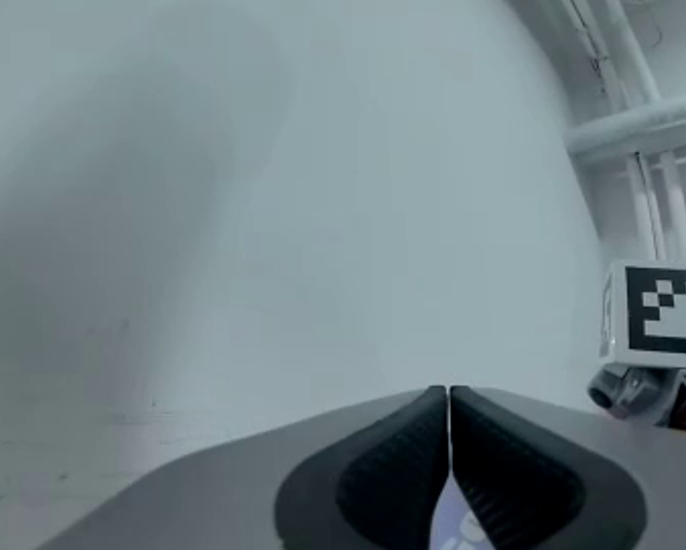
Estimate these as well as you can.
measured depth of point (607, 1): 0.719 m
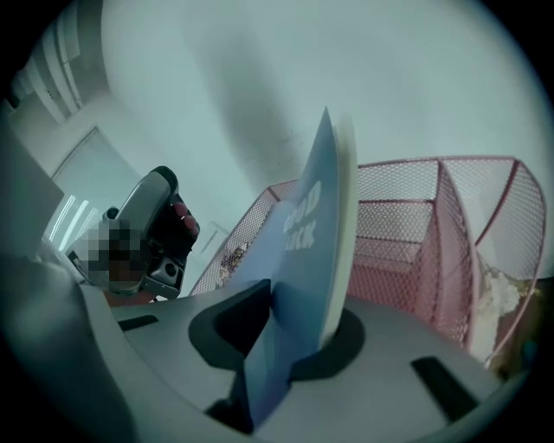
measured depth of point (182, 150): 0.596 m
